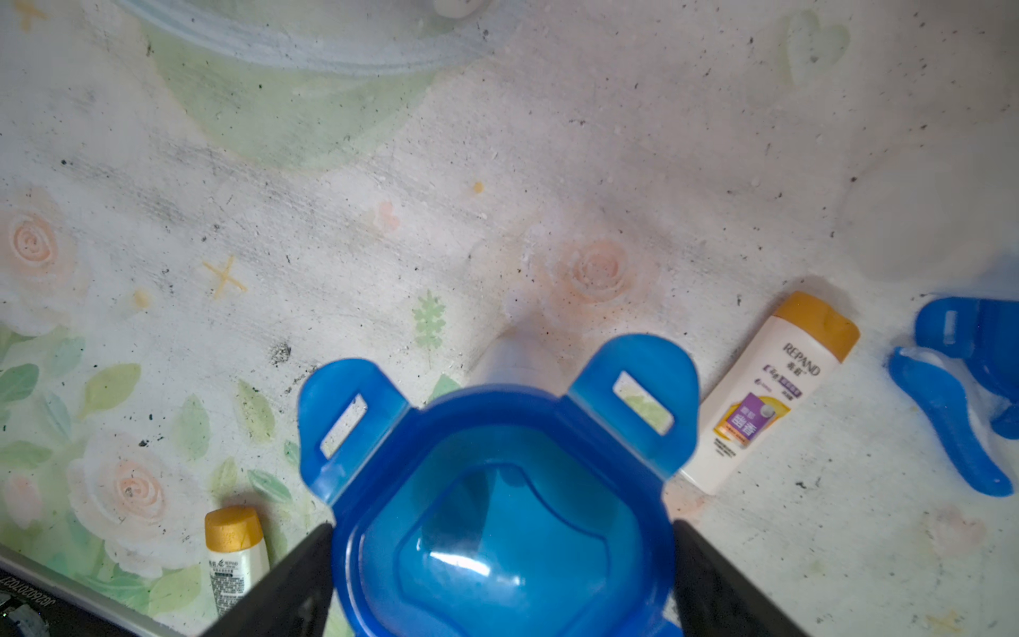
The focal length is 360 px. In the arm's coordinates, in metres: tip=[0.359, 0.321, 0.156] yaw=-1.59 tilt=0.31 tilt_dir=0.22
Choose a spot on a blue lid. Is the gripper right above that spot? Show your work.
Blue lid: pixel (497, 496)
Where the gripper would land: (502, 536)
Gap right in the picture ~ -0.001 m
Gap up in the picture ~ 0.016 m
Picture right, in the arm's axes = (cos(yaw), sin(yaw)) = (cos(-1.59), sin(-1.59)) = (-0.019, -1.000)
Picture up, in the arm's axes = (-sin(yaw), cos(yaw)) = (1.000, -0.019)
Move = gap right * picture right + gap up * picture up = -0.001 * (-0.019, -1.000) + 0.016 * (1.000, -0.019) = (0.016, 0.001) m
Target = tip + move = (0.359, 0.321) + (0.016, 0.001) = (0.375, 0.322) m
Distance to move = sqrt(0.016**2 + 0.001**2) = 0.016 m
Lined up (within 0.02 m)? 0.016 < 0.02, so yes
